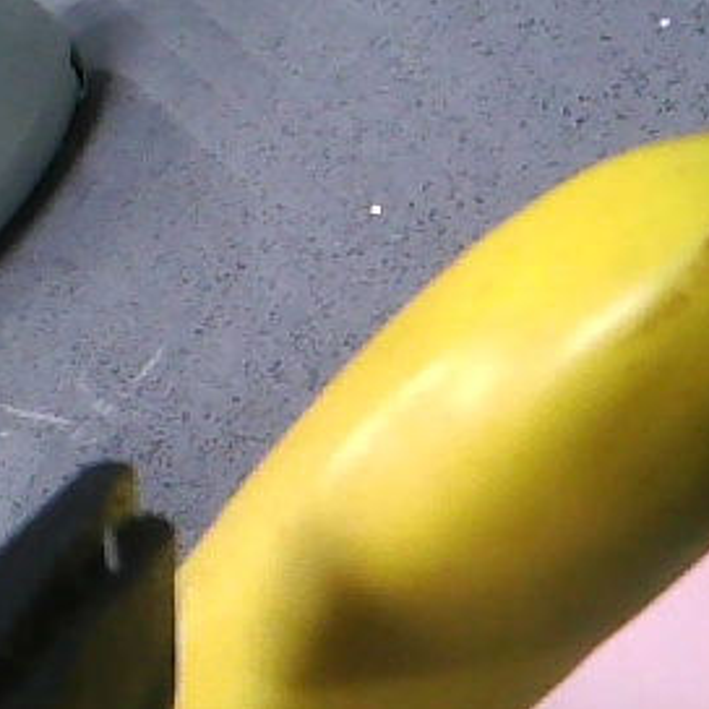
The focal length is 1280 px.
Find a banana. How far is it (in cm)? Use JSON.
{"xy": [509, 473], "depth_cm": 11.8}
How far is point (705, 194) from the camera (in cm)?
12.0
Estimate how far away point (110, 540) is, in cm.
9.8
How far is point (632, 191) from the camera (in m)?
0.124
